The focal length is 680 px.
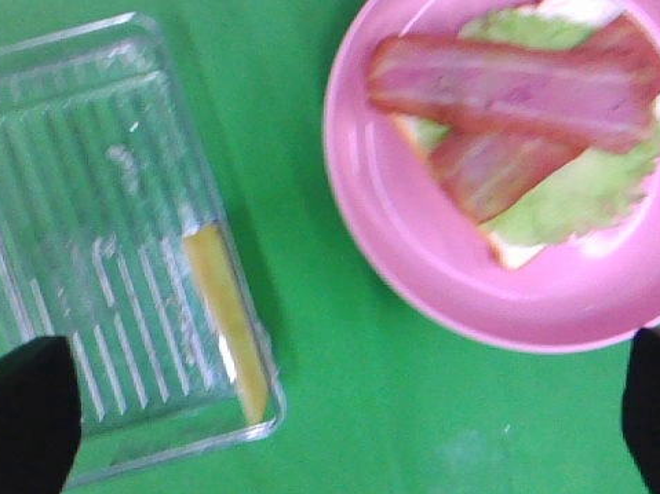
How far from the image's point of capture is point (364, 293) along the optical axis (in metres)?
0.352

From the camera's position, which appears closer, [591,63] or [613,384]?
[591,63]

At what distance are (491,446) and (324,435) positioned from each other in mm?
87

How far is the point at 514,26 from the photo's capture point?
319 millimetres

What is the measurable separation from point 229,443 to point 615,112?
251mm

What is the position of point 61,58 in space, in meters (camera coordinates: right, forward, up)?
(-0.132, 0.337, 0.093)

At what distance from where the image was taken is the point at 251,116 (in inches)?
13.49

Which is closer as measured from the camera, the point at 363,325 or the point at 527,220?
the point at 527,220

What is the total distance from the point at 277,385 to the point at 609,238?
18.5cm

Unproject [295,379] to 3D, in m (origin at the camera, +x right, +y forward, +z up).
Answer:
(-0.018, 0.355, -0.068)

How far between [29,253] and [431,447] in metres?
0.226

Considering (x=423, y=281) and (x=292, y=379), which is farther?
(x=292, y=379)

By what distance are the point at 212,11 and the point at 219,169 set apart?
0.080 m

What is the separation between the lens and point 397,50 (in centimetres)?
32.0

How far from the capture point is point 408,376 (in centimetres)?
35.7

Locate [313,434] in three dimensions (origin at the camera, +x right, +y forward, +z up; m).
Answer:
(-0.008, 0.358, -0.096)

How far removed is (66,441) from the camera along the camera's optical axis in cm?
11.9

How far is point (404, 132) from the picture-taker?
1.071 feet

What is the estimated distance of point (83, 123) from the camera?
0.339 metres

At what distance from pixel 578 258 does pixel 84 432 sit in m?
0.264

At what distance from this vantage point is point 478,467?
362 mm
